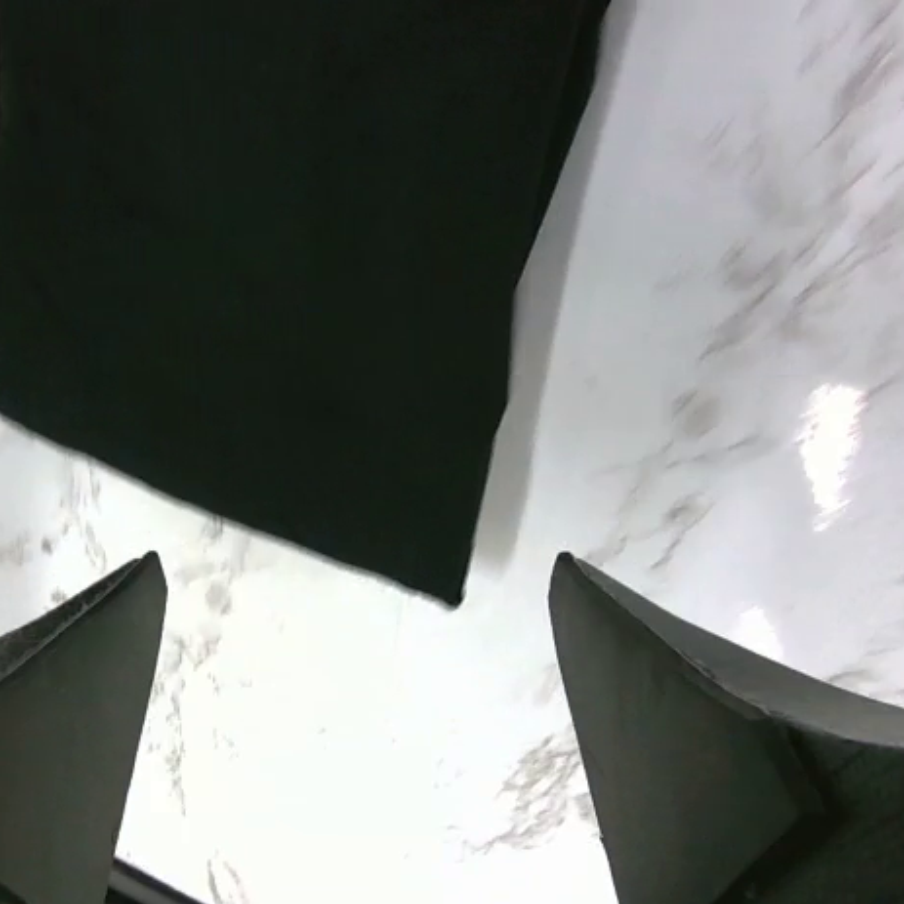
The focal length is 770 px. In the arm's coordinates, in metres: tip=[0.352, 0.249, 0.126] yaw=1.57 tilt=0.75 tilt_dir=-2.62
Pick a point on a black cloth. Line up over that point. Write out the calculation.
Black cloth: at (262, 213)
Spot straight below the gripper: (504, 462)
Error right in the image ≈ -0.081 m
Error up in the image ≈ 0.079 m
Image right, in the arm's axes = (cos(yaw), sin(yaw)) = (cos(1.57), sin(1.57)) = (0.001, 1.000)
Image up, in the arm's axes = (-sin(yaw), cos(yaw)) = (-1.000, 0.001)
Move = error right * image right + error up * image up = -0.081 * (0.001, 1.000) + 0.079 * (-1.000, 0.001) = (-0.079, -0.081) m
Target = tip + move = (0.352, 0.249) + (-0.079, -0.081) = (0.273, 0.168) m
Distance to move = sqrt((-0.079)^2 + (-0.081)^2) = 0.113 m
Already lined up (within 0.02 m)? 0.113 >= 0.02, so no
